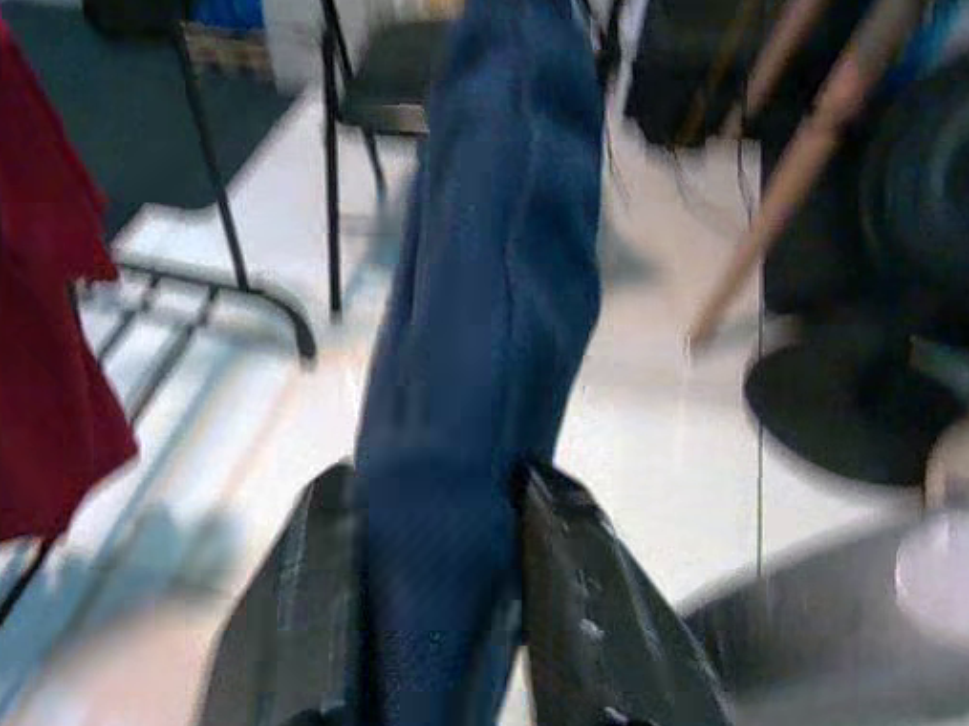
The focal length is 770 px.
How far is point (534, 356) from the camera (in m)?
0.104
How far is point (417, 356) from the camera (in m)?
0.107
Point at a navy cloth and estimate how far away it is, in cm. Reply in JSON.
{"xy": [494, 279], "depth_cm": 10.9}
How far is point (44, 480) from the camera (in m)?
0.747
